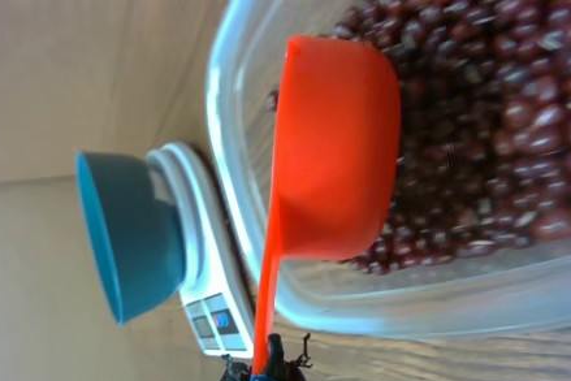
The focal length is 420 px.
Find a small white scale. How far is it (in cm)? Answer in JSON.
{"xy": [211, 291], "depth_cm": 39.2}
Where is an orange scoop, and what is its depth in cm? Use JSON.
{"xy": [338, 105], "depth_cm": 9.9}
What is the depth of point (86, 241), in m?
1.106
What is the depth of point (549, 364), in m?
0.151
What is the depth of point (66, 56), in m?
0.614
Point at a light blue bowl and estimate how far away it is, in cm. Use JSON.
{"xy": [133, 226], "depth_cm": 33.6}
